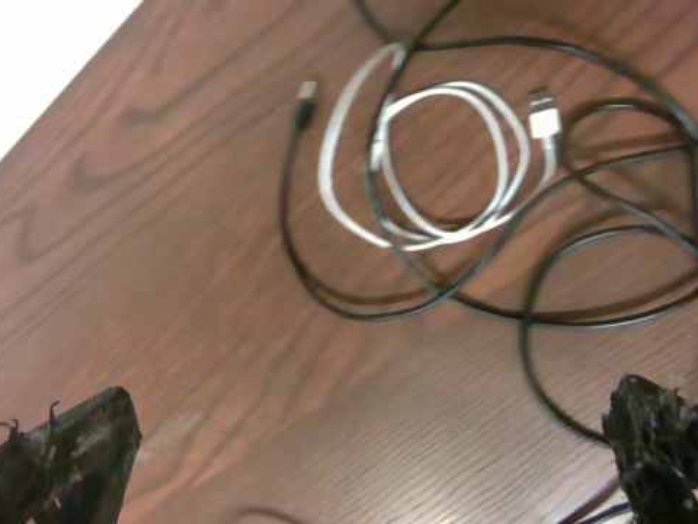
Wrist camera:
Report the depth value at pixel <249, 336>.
0.350 metres
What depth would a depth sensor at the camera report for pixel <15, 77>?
0.389 metres
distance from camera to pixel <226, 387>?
0.357 metres
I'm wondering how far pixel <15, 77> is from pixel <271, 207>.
0.248 metres
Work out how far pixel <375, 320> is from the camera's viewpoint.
0.314 metres
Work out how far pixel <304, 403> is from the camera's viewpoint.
0.333 metres
